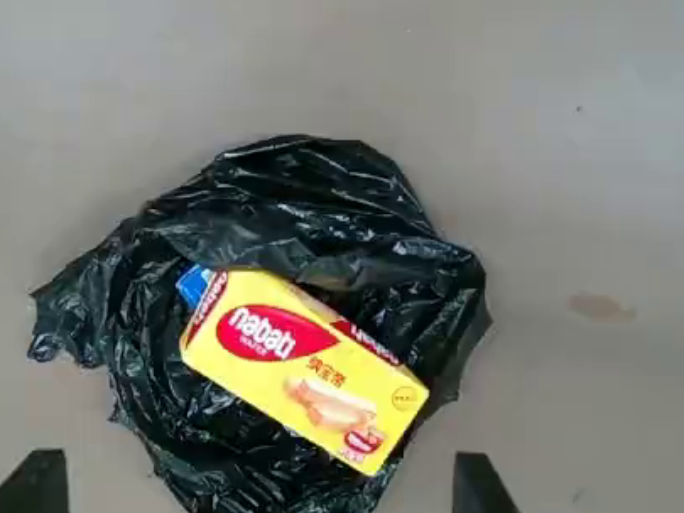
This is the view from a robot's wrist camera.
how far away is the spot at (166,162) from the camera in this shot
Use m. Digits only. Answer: 0.587
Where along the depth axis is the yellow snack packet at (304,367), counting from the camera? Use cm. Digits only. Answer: 55.0
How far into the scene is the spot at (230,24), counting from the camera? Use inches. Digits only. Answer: 22.3
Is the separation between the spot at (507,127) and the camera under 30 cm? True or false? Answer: False
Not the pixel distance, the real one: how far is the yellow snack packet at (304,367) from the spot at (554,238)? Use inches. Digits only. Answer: 10.9
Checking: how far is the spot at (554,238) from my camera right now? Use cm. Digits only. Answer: 64.4
